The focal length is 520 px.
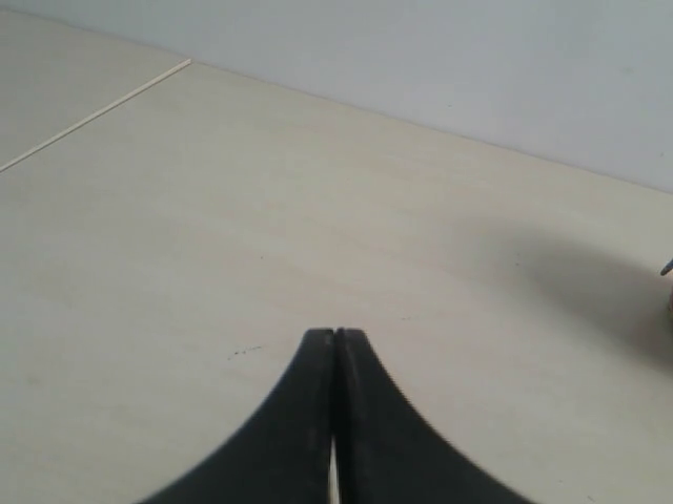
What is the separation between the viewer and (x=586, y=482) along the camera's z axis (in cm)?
30.3

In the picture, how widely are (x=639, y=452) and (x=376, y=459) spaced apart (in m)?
0.336

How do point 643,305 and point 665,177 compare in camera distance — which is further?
point 665,177

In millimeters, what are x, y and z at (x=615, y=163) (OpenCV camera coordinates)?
(348, -80, 647)

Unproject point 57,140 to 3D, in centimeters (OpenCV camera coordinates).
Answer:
(-26.7, -8.5, 50.2)

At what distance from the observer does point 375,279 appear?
0.415 m

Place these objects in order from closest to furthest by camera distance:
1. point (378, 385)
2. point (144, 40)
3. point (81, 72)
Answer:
1. point (378, 385)
2. point (81, 72)
3. point (144, 40)

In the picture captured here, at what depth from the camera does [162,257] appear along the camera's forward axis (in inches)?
15.48

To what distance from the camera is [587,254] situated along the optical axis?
0.499 metres

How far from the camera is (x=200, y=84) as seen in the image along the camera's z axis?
66.5 centimetres

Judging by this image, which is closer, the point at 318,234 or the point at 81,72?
the point at 318,234

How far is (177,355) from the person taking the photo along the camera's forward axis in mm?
324

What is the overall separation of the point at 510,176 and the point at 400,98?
177 mm

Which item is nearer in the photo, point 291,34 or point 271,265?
point 271,265

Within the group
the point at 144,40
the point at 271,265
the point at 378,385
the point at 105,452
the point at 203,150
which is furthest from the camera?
the point at 144,40

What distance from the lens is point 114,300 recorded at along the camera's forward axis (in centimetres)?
35.1

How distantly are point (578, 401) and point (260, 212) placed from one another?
28.7cm

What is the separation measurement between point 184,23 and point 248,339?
0.520 meters

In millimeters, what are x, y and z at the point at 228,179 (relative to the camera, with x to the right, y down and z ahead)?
(-102, -47, 498)

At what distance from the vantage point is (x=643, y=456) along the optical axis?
1.063 feet

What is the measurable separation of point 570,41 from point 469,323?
37.9cm

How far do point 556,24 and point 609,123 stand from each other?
13.7 centimetres

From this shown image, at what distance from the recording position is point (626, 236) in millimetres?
540
